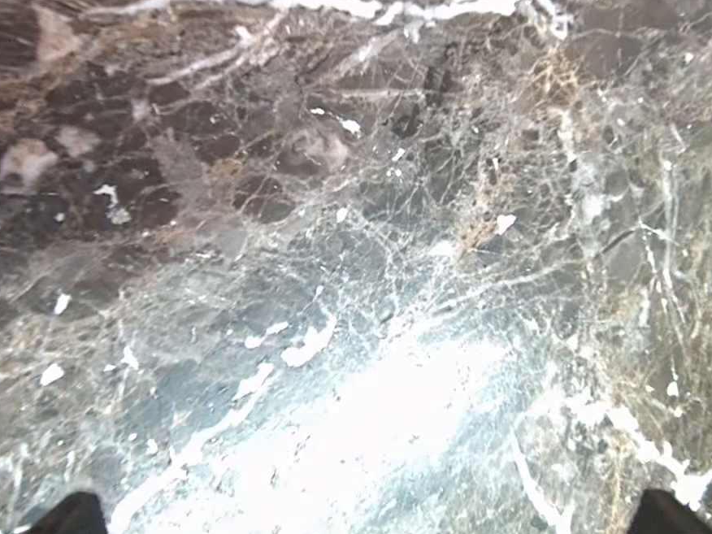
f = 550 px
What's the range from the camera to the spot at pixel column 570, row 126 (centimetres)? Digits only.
21.2

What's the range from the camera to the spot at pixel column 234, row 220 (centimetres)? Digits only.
17.9

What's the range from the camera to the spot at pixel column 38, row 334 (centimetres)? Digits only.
16.6

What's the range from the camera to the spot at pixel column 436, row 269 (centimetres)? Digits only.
20.2

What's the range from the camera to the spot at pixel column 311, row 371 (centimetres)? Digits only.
19.3

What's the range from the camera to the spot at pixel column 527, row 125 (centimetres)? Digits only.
20.6

